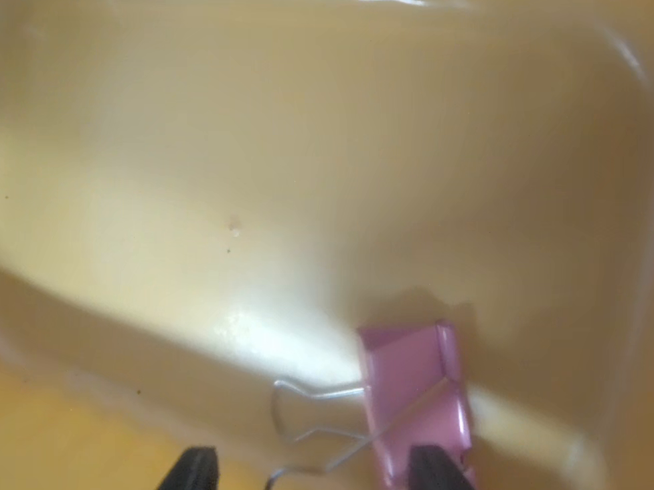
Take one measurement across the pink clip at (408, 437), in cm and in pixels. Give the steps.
Actual size ≈ 2.6 cm
Opposite edges: (373, 444), (470, 427)
Size in the image = √((470 − 373)² + (444 − 427)²) = 98 px
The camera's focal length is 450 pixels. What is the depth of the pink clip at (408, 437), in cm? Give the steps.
Distance from the camera = focal length × actual size / size in the image = 450 × 2.6 / 98 = 11.9 cm
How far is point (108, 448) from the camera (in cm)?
14.5
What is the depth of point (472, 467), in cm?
12.5
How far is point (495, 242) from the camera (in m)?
0.12
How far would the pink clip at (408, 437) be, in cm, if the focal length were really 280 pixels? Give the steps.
Distance from the camera = focal length × actual size / size in the image = 280 × 2.6 / 98 = 7.4 cm
